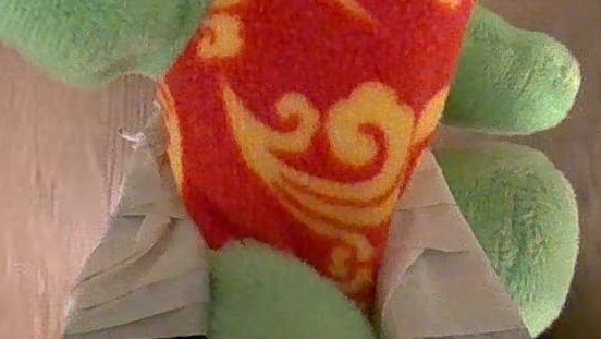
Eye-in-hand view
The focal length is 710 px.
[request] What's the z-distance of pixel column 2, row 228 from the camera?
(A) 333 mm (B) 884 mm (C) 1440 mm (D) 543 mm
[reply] (D)
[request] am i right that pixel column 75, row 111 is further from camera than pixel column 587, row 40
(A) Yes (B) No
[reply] (B)
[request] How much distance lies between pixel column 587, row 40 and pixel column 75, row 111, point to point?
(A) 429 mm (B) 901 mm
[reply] (A)
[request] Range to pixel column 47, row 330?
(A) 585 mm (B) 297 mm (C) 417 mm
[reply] (A)
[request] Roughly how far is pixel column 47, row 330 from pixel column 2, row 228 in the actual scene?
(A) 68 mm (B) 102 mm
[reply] (B)
